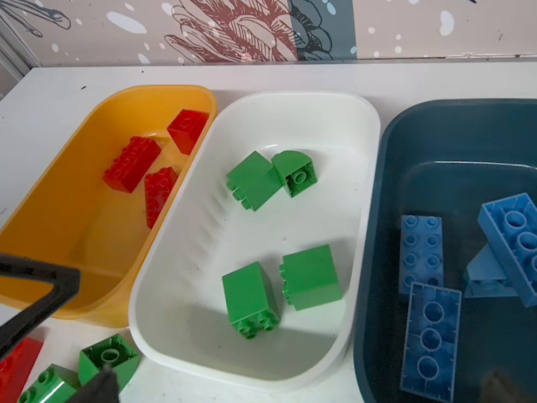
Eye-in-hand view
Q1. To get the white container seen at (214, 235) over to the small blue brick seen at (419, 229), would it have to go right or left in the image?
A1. right

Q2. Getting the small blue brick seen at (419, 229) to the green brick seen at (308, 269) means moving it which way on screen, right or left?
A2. left

